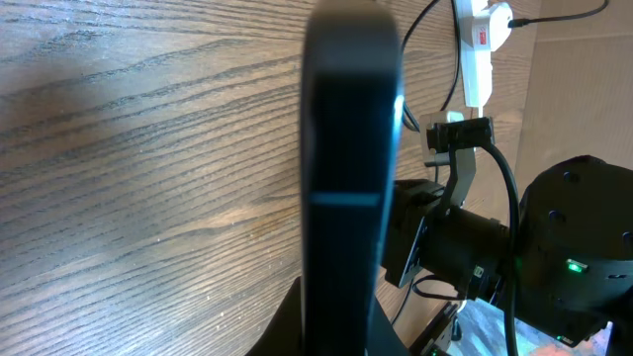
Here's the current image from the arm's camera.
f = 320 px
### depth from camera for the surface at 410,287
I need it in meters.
0.507

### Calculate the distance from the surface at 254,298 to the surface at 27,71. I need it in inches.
8.4

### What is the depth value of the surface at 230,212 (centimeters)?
24.1

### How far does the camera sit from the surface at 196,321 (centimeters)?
23.7

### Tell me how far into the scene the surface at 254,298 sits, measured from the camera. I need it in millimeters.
275

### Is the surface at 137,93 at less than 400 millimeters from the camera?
Yes.

